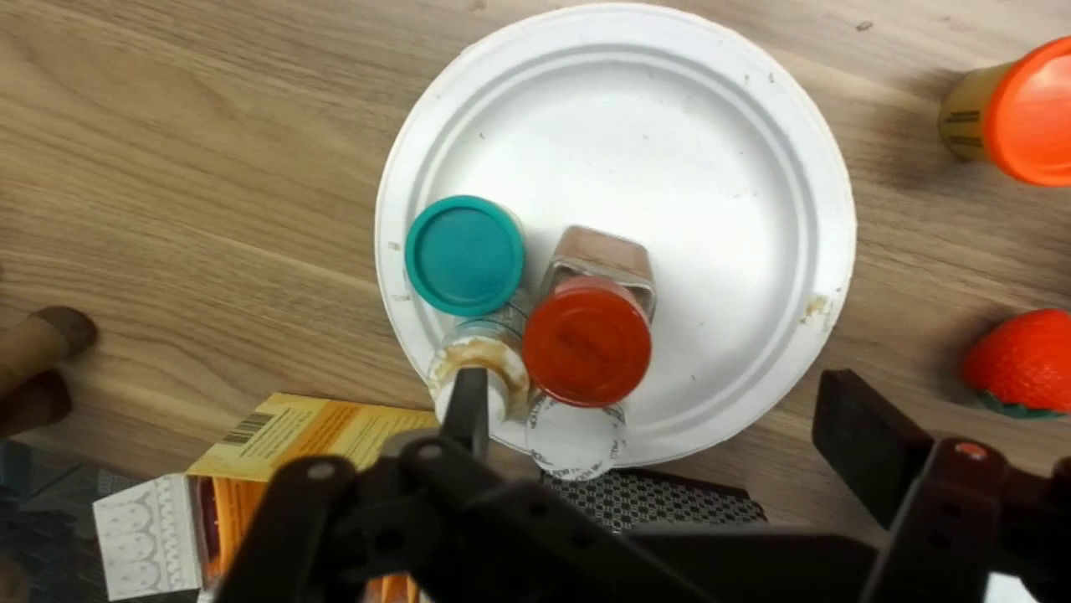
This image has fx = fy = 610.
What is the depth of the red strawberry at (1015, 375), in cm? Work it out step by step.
Actual size: about 4.1 cm
Edge pixels: (1015, 316), (1015, 409)
Size in pixels = 409 - 316 = 93 px
Distance from the camera = focal length * actual size / size in pixels = 610 * 4.1 / 93 = 26.9 cm
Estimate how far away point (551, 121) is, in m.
0.284
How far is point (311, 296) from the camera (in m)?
0.329
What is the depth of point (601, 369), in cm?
20.6
